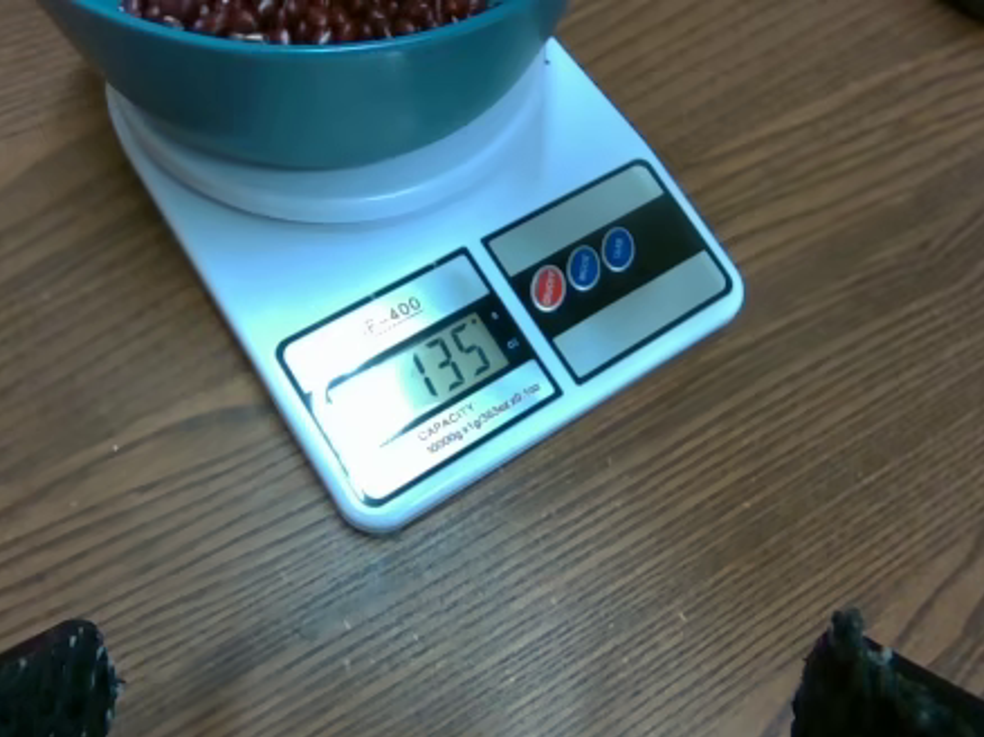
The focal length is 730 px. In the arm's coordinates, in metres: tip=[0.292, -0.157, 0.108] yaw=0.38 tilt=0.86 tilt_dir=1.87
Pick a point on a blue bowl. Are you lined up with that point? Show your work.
Blue bowl: at (275, 104)
Going straight down, the gripper lands at: (426, 689)
Error right in the picture ≈ -0.042 m
Error up in the picture ≈ 0.121 m
Picture right, in the arm's axes = (cos(yaw), sin(yaw)) = (cos(0.38), sin(0.38)) = (0.929, 0.371)
Picture up, in the arm's axes = (-sin(yaw), cos(yaw)) = (-0.371, 0.929)
Move = error right · picture right + error up · picture up = -0.042 · (0.929, 0.371) + 0.121 · (-0.371, 0.929) = (-0.084, 0.097) m
Goal = tip + move = (0.292, -0.157) + (-0.084, 0.097) = (0.208, -0.060) m
Length of the move = √((-0.084)² + 0.097²) = 0.128 m
Lined up (within 0.02 m)? 0.128 ≥ 0.02, so no
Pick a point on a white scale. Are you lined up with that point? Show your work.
White scale: at (459, 284)
Going straight down, the gripper lands at: (426, 689)
Error right in the picture ≈ 0.006 m
Error up in the picture ≈ 0.117 m
Picture right, in the arm's axes = (cos(yaw), sin(yaw)) = (cos(0.38), sin(0.38)) = (0.929, 0.371)
Picture up, in the arm's axes = (-sin(yaw), cos(yaw)) = (-0.371, 0.929)
Move = error right · picture right + error up · picture up = 0.006 · (0.929, 0.371) + 0.117 · (-0.371, 0.929) = (-0.038, 0.111) m
Goal = tip + move = (0.292, -0.157) + (-0.038, 0.111) = (0.254, -0.046) m
Length of the move = √((-0.038)² + 0.111²) = 0.117 m
Lined up (within 0.02 m)? 0.117 ≥ 0.02, so no
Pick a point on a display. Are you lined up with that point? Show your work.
Display: at (434, 369)
Going straight down, the gripper lands at: (426, 689)
Error right in the picture ≈ -0.001 m
Error up in the picture ≈ 0.089 m
Picture right, in the arm's axes = (cos(yaw), sin(yaw)) = (cos(0.38), sin(0.38)) = (0.929, 0.371)
Picture up, in the arm's axes = (-sin(yaw), cos(yaw)) = (-0.371, 0.929)
Move = error right · picture right + error up · picture up = -0.001 · (0.929, 0.371) + 0.089 · (-0.371, 0.929) = (-0.034, 0.082) m
Goal = tip + move = (0.292, -0.157) + (-0.034, 0.082) = (0.258, -0.075) m
Length of the move = √((-0.034)² + 0.082²) = 0.089 m
Lined up (within 0.02 m)? 0.089 ≥ 0.02, so no
